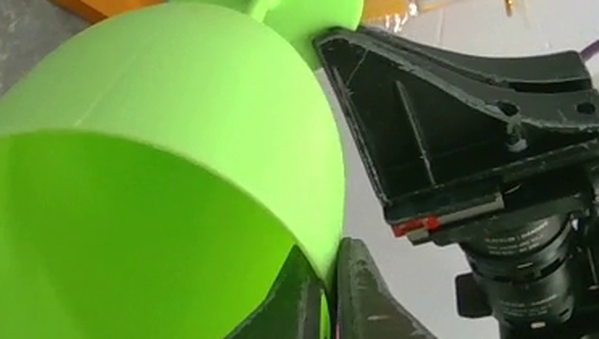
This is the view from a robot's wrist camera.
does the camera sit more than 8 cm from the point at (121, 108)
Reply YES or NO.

YES.

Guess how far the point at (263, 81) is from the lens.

Around 14.2 cm.

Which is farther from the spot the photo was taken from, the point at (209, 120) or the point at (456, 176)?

The point at (456, 176).

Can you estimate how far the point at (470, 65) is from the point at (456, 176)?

Around 4.7 cm.

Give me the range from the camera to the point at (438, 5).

Around 72.4 cm.

